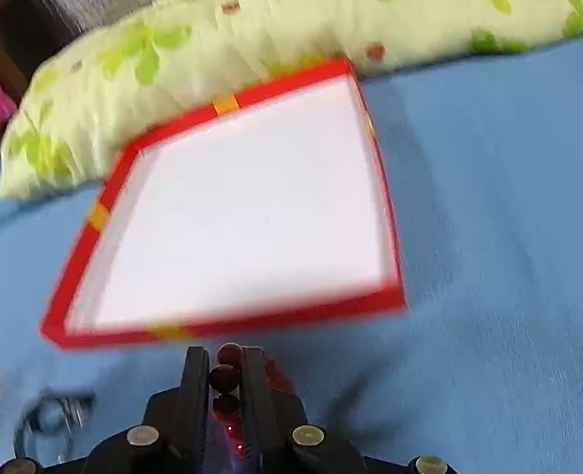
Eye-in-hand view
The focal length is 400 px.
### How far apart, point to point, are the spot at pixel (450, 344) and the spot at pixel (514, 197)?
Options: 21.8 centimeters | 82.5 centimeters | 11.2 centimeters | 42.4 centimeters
11.2 centimeters

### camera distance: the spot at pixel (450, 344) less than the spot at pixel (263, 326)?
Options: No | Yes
Yes

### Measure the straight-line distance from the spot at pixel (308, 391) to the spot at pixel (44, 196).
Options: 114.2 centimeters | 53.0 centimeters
53.0 centimeters

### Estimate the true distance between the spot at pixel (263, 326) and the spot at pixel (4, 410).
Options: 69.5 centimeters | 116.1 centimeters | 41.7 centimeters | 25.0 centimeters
25.0 centimeters

